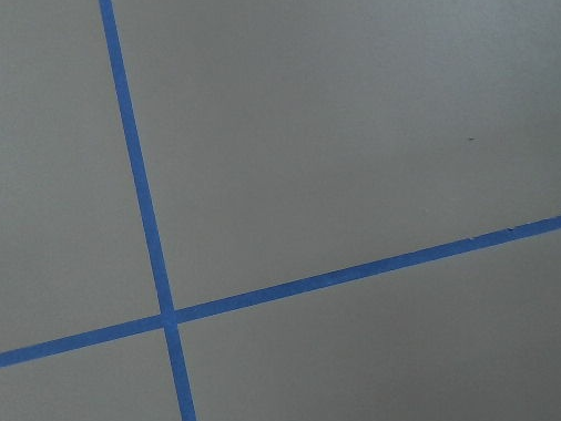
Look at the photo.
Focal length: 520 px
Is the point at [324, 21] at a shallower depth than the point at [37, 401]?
no
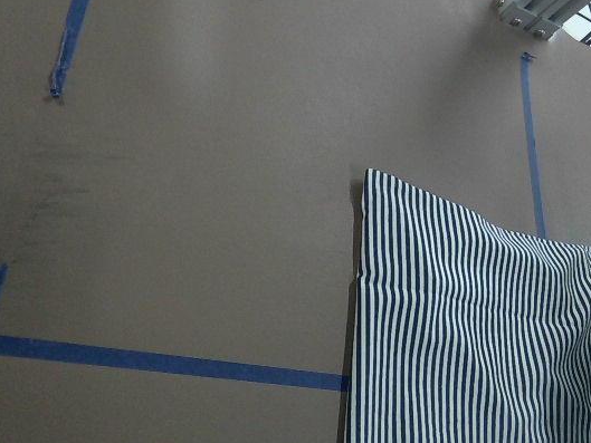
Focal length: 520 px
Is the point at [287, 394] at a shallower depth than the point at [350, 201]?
yes
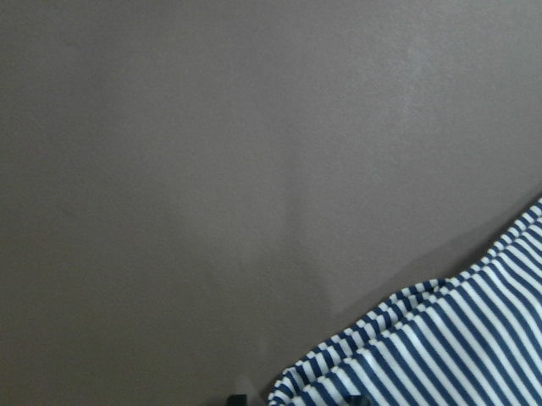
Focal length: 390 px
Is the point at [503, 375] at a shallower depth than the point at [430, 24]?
yes
